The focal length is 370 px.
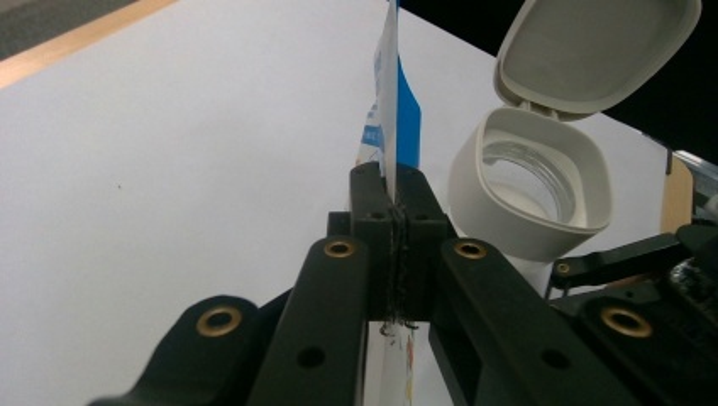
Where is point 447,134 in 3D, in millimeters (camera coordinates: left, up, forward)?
(-84, 63, 341)

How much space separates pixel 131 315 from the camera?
0.21m

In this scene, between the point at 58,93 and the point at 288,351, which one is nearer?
the point at 288,351

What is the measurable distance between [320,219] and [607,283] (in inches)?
6.95

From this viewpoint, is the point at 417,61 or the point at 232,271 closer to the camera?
the point at 232,271

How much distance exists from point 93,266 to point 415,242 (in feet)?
0.72

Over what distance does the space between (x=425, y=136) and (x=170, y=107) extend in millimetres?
218

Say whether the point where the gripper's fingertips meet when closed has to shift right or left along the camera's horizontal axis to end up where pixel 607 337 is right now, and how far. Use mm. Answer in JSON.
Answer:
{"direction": "right", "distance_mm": 29}

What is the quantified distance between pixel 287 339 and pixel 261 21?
396mm

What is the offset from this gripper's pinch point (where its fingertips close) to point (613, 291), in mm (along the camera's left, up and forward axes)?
(-113, -37, 63)

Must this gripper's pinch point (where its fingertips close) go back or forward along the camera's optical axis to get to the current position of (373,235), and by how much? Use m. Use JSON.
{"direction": "back", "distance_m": 0.026}

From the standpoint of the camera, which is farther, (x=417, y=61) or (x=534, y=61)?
(x=417, y=61)

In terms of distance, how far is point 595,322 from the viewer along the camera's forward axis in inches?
2.40

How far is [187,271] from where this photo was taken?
229 millimetres

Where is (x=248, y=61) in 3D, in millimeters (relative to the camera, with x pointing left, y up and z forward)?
(102, 132, 342)

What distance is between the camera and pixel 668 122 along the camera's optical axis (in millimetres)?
1257

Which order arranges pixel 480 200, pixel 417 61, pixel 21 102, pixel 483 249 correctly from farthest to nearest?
pixel 417 61, pixel 21 102, pixel 480 200, pixel 483 249

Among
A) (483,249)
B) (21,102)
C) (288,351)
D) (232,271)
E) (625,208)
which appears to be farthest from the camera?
(625,208)

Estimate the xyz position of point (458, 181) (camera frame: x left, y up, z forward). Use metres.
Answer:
(-0.056, 0.011, 0.203)

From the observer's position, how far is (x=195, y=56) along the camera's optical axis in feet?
1.09

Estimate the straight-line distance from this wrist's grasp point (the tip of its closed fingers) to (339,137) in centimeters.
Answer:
21.1

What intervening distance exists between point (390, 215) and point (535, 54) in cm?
16.2

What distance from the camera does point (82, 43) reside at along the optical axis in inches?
12.51

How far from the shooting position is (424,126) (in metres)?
0.34

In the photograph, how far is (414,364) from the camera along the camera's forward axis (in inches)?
8.88

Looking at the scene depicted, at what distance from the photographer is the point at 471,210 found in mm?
190

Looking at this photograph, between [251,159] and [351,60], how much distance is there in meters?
0.16
